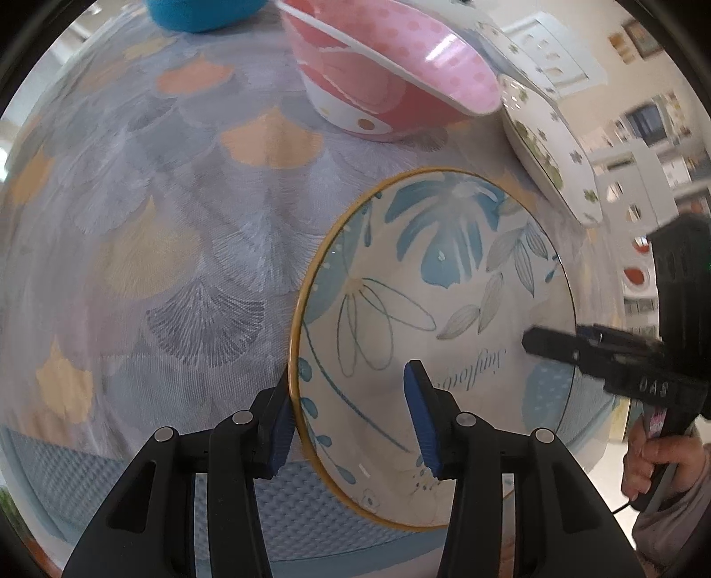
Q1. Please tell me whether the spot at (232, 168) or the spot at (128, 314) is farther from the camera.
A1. The spot at (232, 168)

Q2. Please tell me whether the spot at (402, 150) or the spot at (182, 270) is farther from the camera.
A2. The spot at (402, 150)

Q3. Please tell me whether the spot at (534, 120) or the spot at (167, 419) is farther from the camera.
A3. The spot at (534, 120)

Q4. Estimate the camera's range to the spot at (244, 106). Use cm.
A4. Roughly 12.0 centimetres

